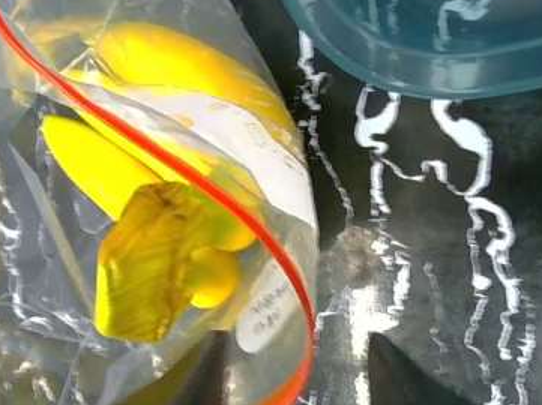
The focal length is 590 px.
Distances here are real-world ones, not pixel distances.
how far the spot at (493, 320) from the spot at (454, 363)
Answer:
approx. 3.2 cm
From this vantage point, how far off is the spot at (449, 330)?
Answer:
approx. 28.9 cm
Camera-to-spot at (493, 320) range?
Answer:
approx. 27.8 cm
